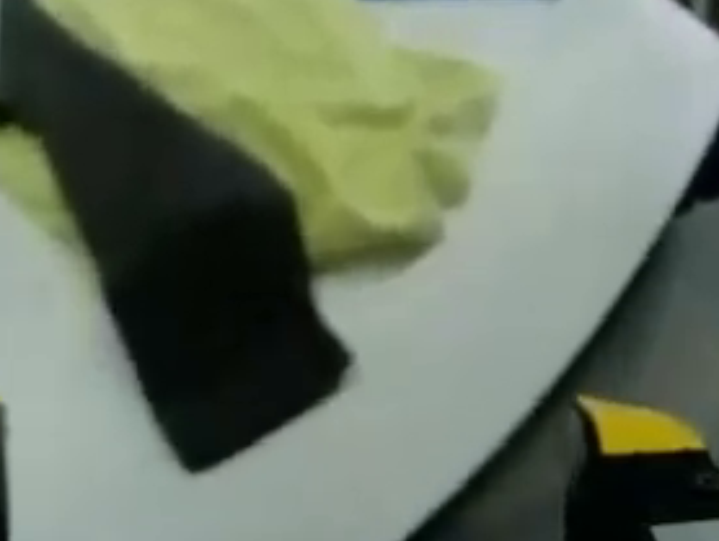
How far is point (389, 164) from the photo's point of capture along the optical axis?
292 mm

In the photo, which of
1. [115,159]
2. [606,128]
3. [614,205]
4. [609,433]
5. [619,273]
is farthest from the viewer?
[606,128]

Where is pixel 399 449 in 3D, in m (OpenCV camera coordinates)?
(0.019, 0.078, 0.232)

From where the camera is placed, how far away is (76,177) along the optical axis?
0.242 metres

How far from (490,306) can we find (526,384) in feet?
0.151

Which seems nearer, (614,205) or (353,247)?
(353,247)

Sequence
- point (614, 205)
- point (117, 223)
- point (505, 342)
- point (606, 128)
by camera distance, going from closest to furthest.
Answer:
1. point (117, 223)
2. point (505, 342)
3. point (614, 205)
4. point (606, 128)

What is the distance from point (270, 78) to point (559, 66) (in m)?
0.279

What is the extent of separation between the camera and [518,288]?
11.71 inches

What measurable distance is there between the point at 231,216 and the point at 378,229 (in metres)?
0.072

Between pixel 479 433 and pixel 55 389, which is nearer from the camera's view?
pixel 55 389

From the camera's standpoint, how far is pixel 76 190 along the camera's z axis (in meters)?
0.238

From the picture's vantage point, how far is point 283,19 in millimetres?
368

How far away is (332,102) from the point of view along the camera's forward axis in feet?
1.043

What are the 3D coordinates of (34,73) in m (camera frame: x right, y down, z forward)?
(-0.197, -0.116, 0.278)

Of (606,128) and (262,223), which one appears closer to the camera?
(262,223)

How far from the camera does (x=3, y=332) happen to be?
0.209 metres

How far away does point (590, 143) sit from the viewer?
1.292 feet

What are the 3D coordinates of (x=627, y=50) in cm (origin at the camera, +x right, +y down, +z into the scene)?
(29.9, -22.2, 51.3)

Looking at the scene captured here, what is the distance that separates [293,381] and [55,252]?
5.13 inches

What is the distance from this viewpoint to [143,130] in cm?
26.3

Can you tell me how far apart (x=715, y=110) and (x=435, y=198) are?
417mm

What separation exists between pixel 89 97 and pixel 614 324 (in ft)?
1.125
